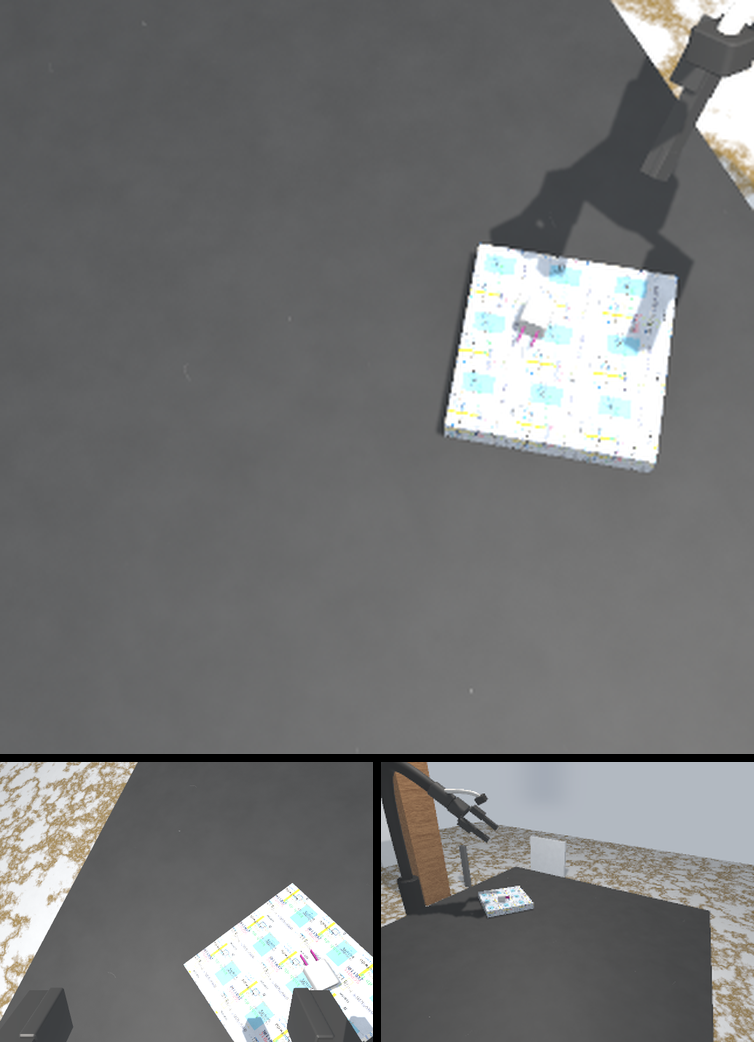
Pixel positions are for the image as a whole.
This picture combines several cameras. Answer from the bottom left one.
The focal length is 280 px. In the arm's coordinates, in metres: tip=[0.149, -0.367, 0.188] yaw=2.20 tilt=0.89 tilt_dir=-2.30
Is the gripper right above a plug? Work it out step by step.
Plug: at (320, 973)
Spot straight below the gripper: (241, 1026)
Gap right in the picture ≈ 0.088 m
Gap up in the picture ≈ 0.050 m
Picture right, in the arm's axes = (cos(yaw), sin(yaw)) = (cos(2.20), sin(2.20)) = (-0.589, 0.808)
Picture up, in the arm's axes = (-sin(yaw), cos(yaw)) = (-0.808, -0.589)
Move = gap right · picture right + gap up · picture up = 0.088 · (-0.589, 0.808) + 0.050 · (-0.808, -0.589) = (-0.092, 0.042) m
Target = tip + move = (0.149, -0.367) + (-0.092, 0.042) = (0.057, -0.325) m
Distance to move = √((-0.092)² + 0.042²) = 0.101 m
Lined up (within 0.02 m)? 0.101 ≥ 0.02, so no
